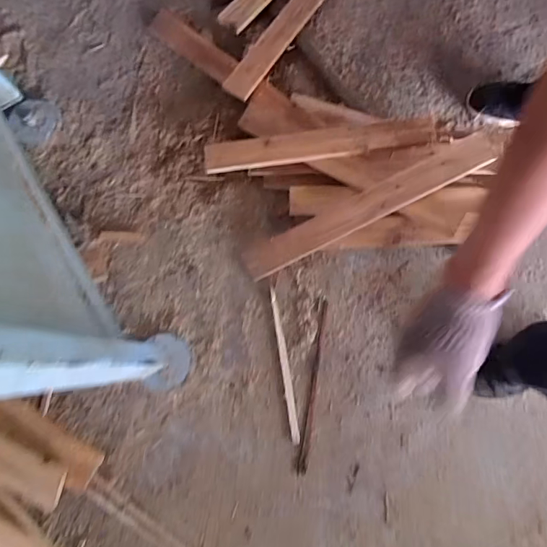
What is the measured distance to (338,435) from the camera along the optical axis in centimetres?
81.2

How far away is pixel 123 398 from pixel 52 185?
51.5cm

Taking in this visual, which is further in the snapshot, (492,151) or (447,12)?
(447,12)

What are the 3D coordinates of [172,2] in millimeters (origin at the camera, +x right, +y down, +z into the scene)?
(-257, -692, 1037)

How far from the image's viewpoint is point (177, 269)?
0.902m

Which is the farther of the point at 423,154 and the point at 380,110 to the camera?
the point at 380,110

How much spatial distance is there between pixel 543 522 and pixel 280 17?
1238mm

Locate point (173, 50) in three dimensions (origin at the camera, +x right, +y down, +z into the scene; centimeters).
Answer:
(-24.4, -54.5, 99.2)

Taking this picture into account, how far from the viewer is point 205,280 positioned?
2.934ft

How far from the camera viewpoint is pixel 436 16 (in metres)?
1.042

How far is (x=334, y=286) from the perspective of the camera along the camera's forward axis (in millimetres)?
888

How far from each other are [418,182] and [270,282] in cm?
36.7

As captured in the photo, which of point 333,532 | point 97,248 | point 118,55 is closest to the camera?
point 333,532

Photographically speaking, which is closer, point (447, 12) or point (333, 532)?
point (333, 532)

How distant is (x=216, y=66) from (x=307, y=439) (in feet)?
2.898

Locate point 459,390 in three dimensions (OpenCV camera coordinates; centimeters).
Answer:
(17.7, 11.2, 38.8)

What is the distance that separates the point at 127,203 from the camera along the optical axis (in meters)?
0.935

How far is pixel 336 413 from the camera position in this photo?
822 millimetres

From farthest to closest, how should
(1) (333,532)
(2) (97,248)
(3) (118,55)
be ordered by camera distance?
(3) (118,55), (2) (97,248), (1) (333,532)

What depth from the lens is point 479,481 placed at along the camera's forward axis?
2.633 feet

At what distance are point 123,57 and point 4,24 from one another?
33.4cm

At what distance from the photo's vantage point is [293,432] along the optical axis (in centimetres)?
81.8

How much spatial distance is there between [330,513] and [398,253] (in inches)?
21.84
